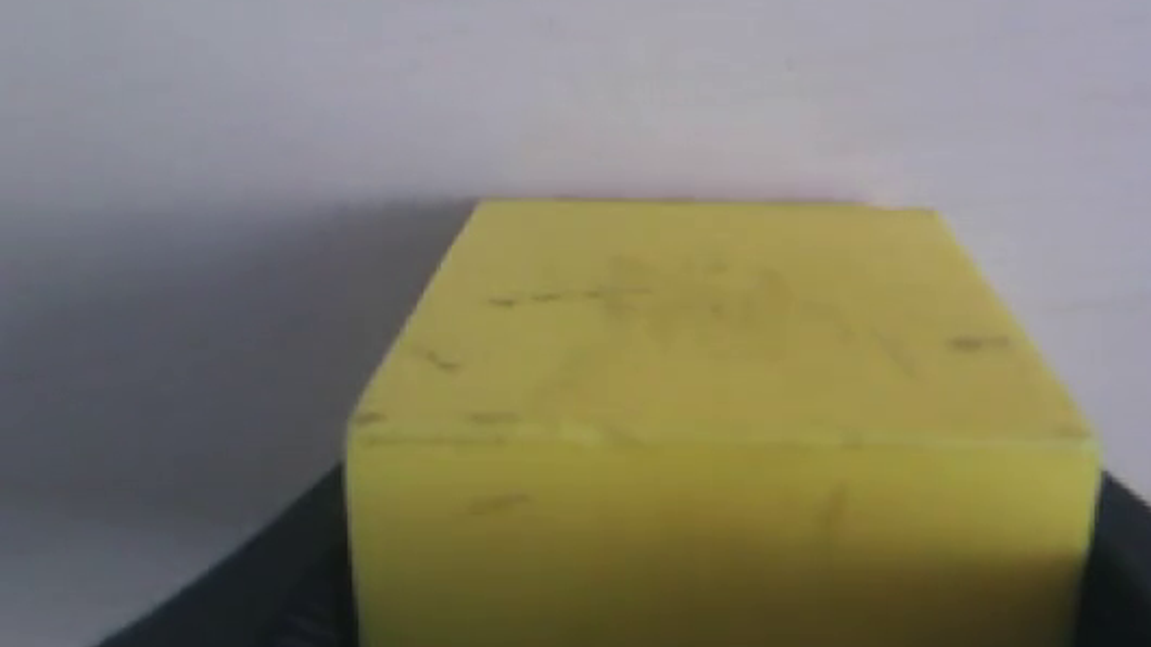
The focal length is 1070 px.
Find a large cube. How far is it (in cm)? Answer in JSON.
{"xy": [722, 483], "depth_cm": 8.1}
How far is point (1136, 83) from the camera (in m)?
0.145
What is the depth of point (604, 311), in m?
0.103
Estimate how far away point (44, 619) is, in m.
0.170
